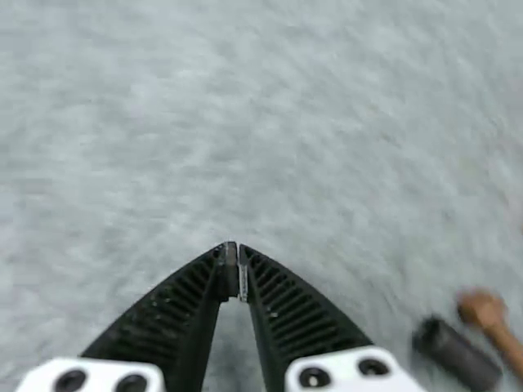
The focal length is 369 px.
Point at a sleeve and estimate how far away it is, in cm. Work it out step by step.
Location: (454, 355)
Edge pixels: (446, 371), (467, 340)
Size in the image = sqrt((467 - 446)^2 + (371 - 340)^2) = 37 px
True size: about 1.6 cm
Depth = focal length * true size / size in the image = 369 * 1.6 / 37 = 16.0 cm
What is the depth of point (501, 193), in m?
0.19
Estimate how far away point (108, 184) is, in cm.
15.2
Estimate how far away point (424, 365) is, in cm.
15.8
